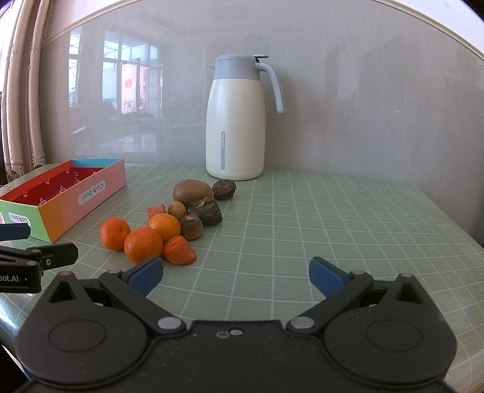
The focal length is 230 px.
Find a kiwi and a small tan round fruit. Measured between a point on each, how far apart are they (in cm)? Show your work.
Kiwi: pixel (189, 190), depth ≈ 31.8 cm
Small tan round fruit: pixel (192, 227), depth ≈ 26.5 cm
Offset in the image plane ≈ 5.1 cm
Depth offset = 31.8 − 26.5 = 5.3 cm
Total distance = √(offset in the image plane² + depth offset²) = √(5.1² + 5.3²) = 7.4 cm
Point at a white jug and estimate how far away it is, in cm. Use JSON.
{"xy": [236, 111], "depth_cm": 40.8}
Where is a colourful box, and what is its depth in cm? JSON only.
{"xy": [61, 195], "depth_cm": 24.7}
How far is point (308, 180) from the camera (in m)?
0.48
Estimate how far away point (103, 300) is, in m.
0.07
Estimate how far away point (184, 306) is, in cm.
17.8
